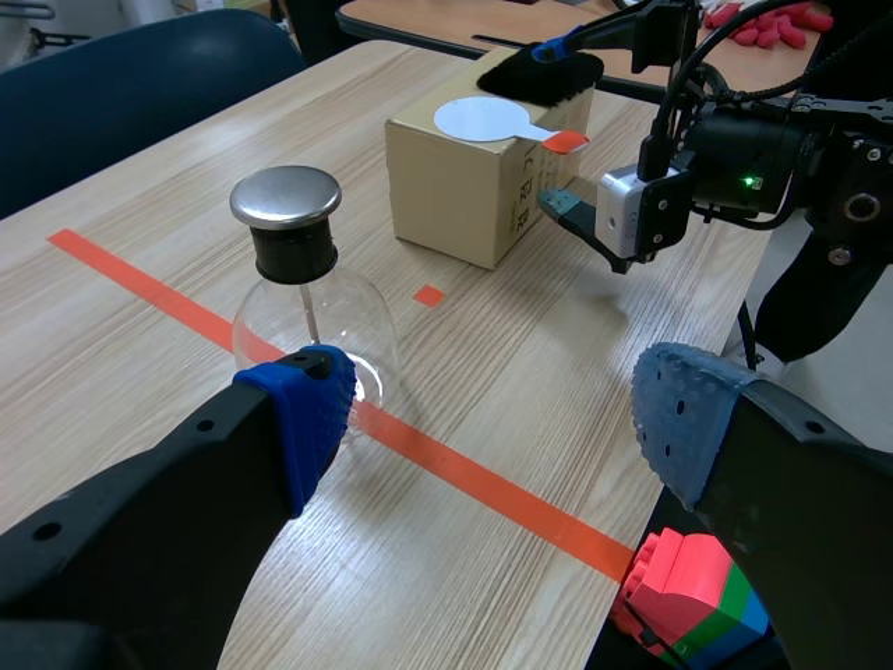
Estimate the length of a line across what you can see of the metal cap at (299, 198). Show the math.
True size ≈ 4.9 cm
Endpoints: (230, 198), (341, 198)
Size in pixels = 341 − 230 = 111 px
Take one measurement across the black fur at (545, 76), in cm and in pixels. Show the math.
True size ≈ 8.0 cm
Endpoints: (496, 66), (593, 86)
Size in pixels = √((593 − 496)² + (86 − 66)²) = 99 px
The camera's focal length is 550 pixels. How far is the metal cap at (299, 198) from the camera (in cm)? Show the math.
Distance from the camera = focal length × true size ÷ size in pixels = 550 × 4.9 ÷ 111 = 24.3 cm
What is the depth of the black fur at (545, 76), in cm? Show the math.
Distance from the camera = focal length × true size ÷ size in pixels = 550 × 8.0 ÷ 99 = 44.4 cm
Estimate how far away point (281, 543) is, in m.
0.295
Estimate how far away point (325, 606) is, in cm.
27.3
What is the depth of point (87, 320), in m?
0.407
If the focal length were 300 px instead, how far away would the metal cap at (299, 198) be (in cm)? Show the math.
Distance from the camera = focal length × true size ÷ size in pixels = 300 × 4.9 ÷ 111 = 13.2 cm
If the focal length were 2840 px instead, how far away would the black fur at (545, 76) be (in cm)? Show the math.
Distance from the camera = focal length × true size ÷ size in pixels = 2840 × 8.0 ÷ 99 = 229.5 cm
